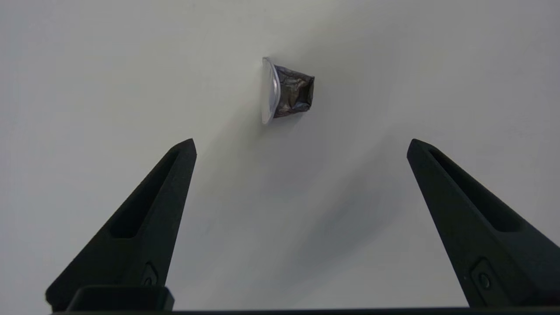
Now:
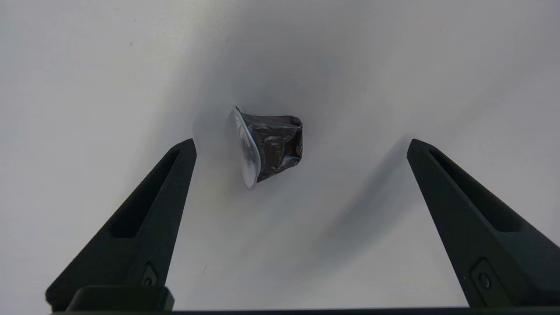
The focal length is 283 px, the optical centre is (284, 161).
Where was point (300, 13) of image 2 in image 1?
out of view
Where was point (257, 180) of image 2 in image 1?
[274, 115]
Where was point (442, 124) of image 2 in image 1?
[425, 97]
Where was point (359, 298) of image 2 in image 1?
[350, 277]
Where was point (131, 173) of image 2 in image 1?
[167, 117]
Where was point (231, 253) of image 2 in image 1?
[237, 209]
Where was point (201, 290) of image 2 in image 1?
[202, 251]
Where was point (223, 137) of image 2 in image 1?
[249, 90]
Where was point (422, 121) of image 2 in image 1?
[409, 93]
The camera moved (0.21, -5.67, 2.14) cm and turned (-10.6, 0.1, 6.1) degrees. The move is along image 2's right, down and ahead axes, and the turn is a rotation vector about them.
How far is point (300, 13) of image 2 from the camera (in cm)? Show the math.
In image 1: out of view, so can't triangulate
Estimated depth ≈ 10.4 cm
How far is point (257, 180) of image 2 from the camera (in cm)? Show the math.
In image 1: (274, 115)
Lens distortion: small
Corrected for the turn = (274, 115) rotated by (10.6, -0.1, -6.1) degrees = (265, 60)
Parallax in y = 60 − 180 = -120 px
Pixels from centre = 60 − 161 = -101 px
Depth = (focal length × move down − pixels from centre × move ahead) / parallax = (283 × (-5.67) − (-101) × 2.14) / (-120) = (-1604.61 − (-216.14)) / (-120) = -1388.47 / (-120) = 11.6 cm
